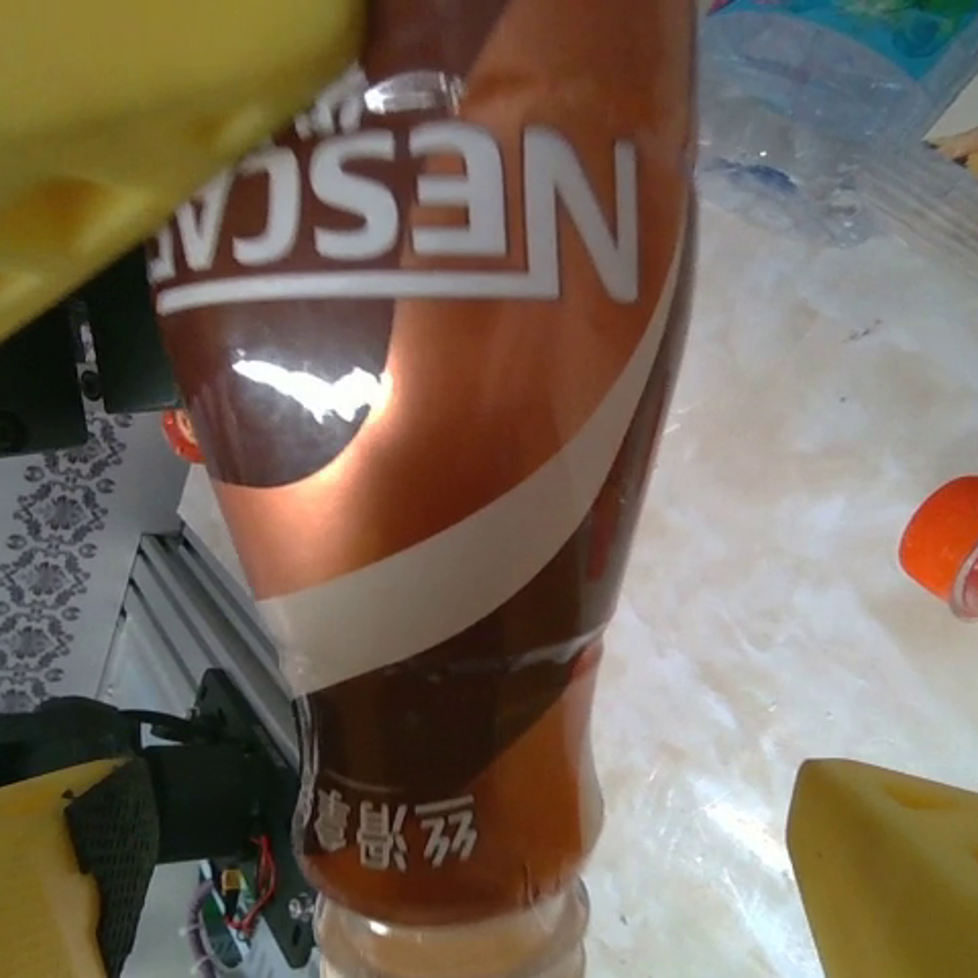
Lining up with the brown-labelled bottle — what's the left/right and up/down move for the gripper? Use millimetres. Spell it out. Left by four millimetres and up by fifty-nine millimetres.
Depth estimate for the brown-labelled bottle, please. Use millimetres. Spell it out. Sixty-one millimetres.
